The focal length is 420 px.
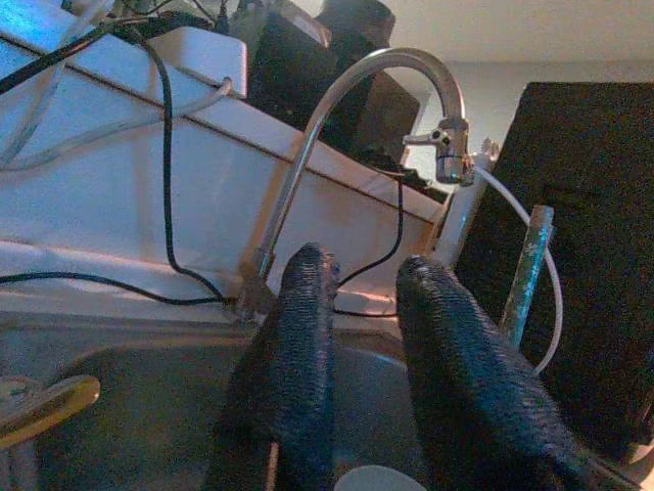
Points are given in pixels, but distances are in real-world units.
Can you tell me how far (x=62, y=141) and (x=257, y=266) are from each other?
21.8cm

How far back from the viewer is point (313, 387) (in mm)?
61

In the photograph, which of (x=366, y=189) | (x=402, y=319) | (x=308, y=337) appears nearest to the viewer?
(x=308, y=337)

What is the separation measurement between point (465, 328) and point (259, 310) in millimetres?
409

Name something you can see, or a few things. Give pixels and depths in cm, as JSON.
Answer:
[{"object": "dark board", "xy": [604, 256], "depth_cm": 49.3}, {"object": "curved faucet", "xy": [318, 118], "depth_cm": 45.0}]

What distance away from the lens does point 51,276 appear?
0.374 metres

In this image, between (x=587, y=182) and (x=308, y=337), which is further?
(x=587, y=182)

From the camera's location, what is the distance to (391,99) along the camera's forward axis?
2.192ft

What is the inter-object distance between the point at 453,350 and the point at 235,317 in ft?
1.410

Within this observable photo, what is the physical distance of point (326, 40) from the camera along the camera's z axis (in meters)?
0.619

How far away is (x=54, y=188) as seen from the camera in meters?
0.364

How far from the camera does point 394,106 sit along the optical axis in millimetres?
678

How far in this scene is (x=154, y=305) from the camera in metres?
0.429

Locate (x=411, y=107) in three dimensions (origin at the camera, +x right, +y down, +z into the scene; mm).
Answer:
(138, -242, 714)

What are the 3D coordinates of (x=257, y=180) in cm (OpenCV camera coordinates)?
(-8.8, -7.9, 49.0)

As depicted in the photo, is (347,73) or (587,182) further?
(587,182)

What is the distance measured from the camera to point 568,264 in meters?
0.518

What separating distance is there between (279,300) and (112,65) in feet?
1.154
